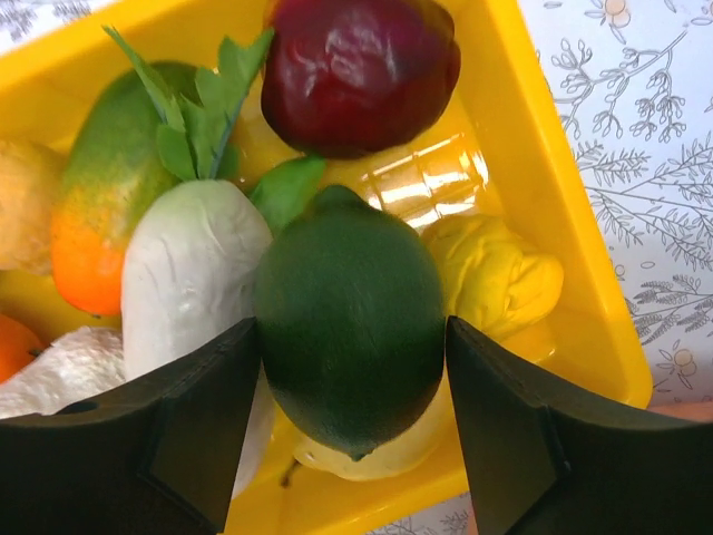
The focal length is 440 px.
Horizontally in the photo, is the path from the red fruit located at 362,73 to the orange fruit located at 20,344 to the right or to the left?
left

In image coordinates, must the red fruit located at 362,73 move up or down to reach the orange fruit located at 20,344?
down

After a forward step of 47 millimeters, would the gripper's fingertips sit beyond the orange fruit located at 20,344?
yes

